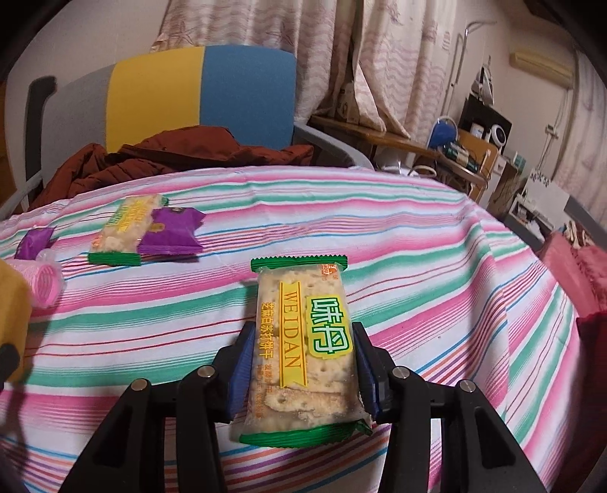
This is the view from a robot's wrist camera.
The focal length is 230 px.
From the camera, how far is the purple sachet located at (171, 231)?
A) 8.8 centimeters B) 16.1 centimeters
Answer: B)
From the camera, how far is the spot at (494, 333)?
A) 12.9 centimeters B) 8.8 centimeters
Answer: A)
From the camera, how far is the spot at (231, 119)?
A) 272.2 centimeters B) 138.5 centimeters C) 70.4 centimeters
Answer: C)
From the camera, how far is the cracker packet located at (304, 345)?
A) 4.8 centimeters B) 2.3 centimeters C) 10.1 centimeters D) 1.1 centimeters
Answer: C)
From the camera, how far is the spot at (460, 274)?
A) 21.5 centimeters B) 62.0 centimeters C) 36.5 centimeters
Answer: A)
